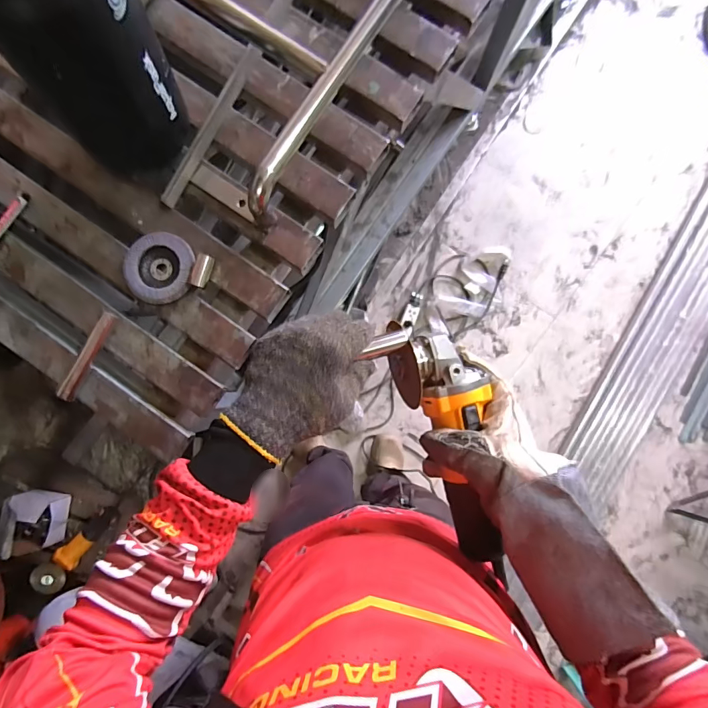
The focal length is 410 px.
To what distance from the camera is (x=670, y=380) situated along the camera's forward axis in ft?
4.300

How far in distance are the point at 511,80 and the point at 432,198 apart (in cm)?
42.8

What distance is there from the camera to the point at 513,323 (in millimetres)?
1343

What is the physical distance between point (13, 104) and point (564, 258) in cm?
137.8

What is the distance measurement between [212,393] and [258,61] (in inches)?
16.51

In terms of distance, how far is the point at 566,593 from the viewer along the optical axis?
1.102 feet

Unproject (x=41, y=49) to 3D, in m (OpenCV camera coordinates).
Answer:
(-0.283, -0.272, 0.373)

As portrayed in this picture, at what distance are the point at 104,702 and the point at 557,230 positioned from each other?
1.510m

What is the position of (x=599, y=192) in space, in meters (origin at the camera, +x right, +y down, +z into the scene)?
(0.759, -0.494, 1.375)

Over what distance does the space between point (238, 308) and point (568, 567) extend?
0.453m

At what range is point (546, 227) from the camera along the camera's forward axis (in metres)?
1.366

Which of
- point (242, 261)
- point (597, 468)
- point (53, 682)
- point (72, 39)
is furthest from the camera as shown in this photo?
point (597, 468)

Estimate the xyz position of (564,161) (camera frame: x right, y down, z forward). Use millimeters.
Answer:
(655, -594, 1390)

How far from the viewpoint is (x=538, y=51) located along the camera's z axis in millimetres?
1380

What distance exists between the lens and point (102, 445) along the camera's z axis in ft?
4.127

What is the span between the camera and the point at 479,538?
0.457 meters

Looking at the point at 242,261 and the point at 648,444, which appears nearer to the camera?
the point at 242,261

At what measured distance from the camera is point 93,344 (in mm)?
493

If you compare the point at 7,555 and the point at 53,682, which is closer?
the point at 53,682

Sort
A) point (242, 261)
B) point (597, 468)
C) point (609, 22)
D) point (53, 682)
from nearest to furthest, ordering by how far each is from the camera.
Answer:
point (53, 682) < point (242, 261) < point (597, 468) < point (609, 22)

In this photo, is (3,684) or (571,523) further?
(571,523)

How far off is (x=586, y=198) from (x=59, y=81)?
1.415 meters

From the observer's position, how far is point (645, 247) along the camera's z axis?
4.442 feet
